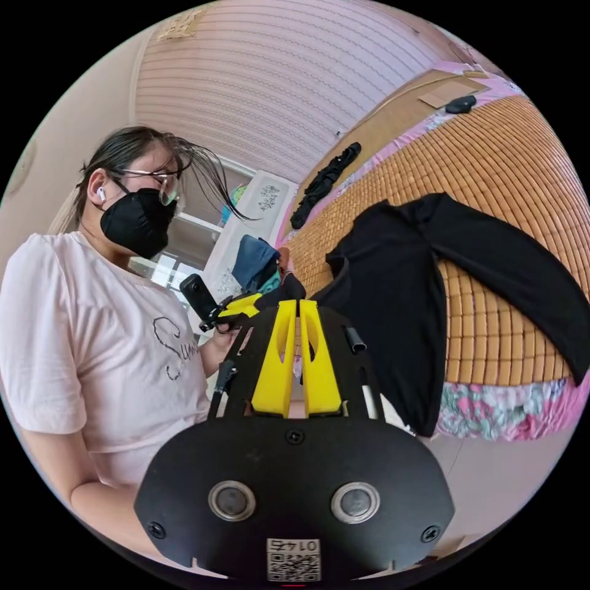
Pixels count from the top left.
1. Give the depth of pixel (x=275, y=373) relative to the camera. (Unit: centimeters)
6.9 cm from the camera.
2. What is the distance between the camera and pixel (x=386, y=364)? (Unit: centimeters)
Pixel (x=386, y=364) sits about 34.7 cm away.
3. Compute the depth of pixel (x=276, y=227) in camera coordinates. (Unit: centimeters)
Around 165.4 cm.
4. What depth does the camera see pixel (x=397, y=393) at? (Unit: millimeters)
Approximately 296 mm.
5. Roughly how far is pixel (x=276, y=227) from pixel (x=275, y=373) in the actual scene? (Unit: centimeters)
Just about 176.9 cm.
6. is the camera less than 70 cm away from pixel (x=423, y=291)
Yes
